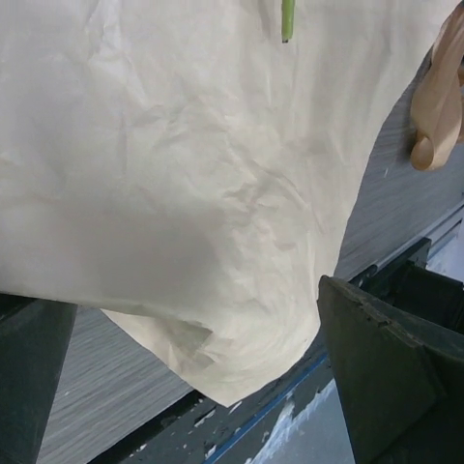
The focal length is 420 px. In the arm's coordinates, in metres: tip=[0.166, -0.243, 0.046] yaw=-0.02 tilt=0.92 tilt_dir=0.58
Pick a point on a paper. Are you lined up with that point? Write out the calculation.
Paper: pixel (84, 152)
Going straight down, the gripper lands at: (153, 265)
Gap right in the image ≈ -0.022 m
Gap up in the image ≈ 0.047 m
Image right, in the arm's axes = (cos(yaw), sin(yaw)) = (cos(-0.02), sin(-0.02)) = (1.000, -0.020)
Image up, in the arm's axes = (-sin(yaw), cos(yaw)) = (0.020, 1.000)
Move = gap right × image right + gap up × image up = -0.022 × (1.000, -0.020) + 0.047 × (0.020, 1.000) = (-0.021, 0.047) m
New position = tip + move = (0.166, -0.243) + (-0.021, 0.047) = (0.145, -0.196) m
Length of the move = √((-0.021)² + 0.047²) = 0.051 m
Lined up (within 0.02 m)? 0.051 ≥ 0.02, so no
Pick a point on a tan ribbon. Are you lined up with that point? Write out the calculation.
Tan ribbon: pixel (443, 110)
Going straight down, the gripper lands at: (153, 265)
Gap right in the image ≈ 0.303 m
Gap up in the image ≈ 0.034 m
Image right, in the arm's axes = (cos(yaw), sin(yaw)) = (cos(-0.02), sin(-0.02)) = (1.000, -0.020)
Image up, in the arm's axes = (-sin(yaw), cos(yaw)) = (0.020, 1.000)
Move = gap right × image right + gap up × image up = 0.303 × (1.000, -0.020) + 0.034 × (0.020, 1.000) = (0.304, 0.028) m
New position = tip + move = (0.166, -0.243) + (0.304, 0.028) = (0.470, -0.215) m
Length of the move = √(0.304² + 0.028²) = 0.305 m
Lined up (within 0.02 m)? 0.305 ≥ 0.02, so no
